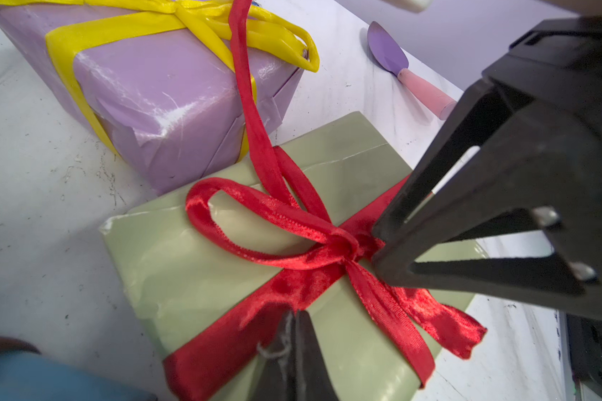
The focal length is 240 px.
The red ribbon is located 37 mm from the end effector's fingertips.
